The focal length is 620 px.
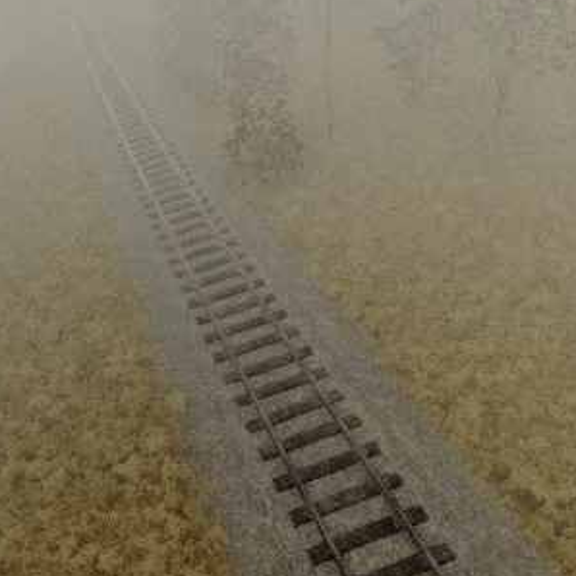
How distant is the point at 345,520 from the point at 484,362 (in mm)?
6525

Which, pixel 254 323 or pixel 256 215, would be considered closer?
pixel 254 323

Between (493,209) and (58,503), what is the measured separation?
1723cm

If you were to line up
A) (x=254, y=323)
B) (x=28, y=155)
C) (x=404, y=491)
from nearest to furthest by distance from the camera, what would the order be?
(x=404, y=491) < (x=254, y=323) < (x=28, y=155)

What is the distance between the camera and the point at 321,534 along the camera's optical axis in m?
11.8

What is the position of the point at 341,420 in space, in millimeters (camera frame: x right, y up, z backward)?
(1215, -3137, -14159)

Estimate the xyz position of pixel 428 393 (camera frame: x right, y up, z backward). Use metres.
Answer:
(3.43, -2.68, -15.22)

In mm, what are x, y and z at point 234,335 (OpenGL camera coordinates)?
(-1572, -1460, -17846)

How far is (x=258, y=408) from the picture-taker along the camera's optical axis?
1505cm

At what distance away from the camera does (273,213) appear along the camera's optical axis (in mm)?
24622

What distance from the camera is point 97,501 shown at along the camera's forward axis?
543 inches

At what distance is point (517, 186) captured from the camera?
23.8 metres

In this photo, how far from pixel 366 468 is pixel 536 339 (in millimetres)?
6572

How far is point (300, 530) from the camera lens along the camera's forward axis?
472 inches

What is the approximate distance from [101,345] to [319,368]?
7.32 meters

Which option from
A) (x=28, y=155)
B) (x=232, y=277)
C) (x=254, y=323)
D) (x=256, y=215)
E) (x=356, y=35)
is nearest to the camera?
(x=254, y=323)

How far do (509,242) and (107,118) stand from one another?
2407 centimetres

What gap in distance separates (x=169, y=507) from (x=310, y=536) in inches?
138

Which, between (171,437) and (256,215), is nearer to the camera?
(171,437)

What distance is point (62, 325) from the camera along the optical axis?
2057cm

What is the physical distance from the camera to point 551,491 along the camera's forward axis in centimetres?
1234

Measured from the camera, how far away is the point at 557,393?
50.2 feet

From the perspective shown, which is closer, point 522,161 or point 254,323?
point 254,323
